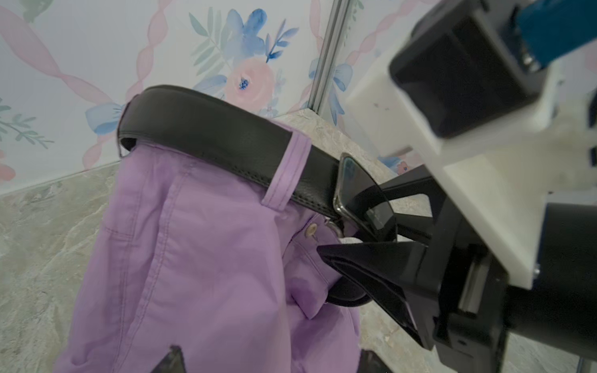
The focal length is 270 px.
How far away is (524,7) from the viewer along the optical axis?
75 millimetres

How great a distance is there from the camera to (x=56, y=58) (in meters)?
0.364

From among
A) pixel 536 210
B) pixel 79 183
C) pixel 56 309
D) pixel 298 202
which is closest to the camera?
pixel 536 210

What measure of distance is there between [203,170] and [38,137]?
0.432 meters

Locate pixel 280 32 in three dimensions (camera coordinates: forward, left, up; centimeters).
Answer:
(62.1, 4.4, 31.6)

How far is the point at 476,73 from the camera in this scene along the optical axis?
7.1 cm

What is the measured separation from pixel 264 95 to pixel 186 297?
59.8 centimetres

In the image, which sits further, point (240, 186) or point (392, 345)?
point (392, 345)

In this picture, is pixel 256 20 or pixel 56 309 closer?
pixel 56 309

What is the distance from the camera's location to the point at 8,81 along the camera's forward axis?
338 mm

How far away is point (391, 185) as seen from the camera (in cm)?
17.1

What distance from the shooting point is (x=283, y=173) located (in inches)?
5.61

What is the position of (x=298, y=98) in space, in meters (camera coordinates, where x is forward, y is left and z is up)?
(0.786, 0.005, 0.230)

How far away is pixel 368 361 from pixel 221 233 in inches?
3.88

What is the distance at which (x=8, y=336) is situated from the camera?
0.844ft

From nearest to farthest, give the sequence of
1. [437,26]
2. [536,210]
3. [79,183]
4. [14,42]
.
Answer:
[437,26], [536,210], [14,42], [79,183]

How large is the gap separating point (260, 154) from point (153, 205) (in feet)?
0.258

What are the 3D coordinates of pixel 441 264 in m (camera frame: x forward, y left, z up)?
(0.114, -0.058, -0.030)

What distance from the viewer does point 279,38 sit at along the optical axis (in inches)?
24.79

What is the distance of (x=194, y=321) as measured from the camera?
153 millimetres

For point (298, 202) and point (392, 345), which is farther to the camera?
point (392, 345)

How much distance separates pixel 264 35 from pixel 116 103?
1.074 feet

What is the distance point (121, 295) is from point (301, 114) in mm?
649
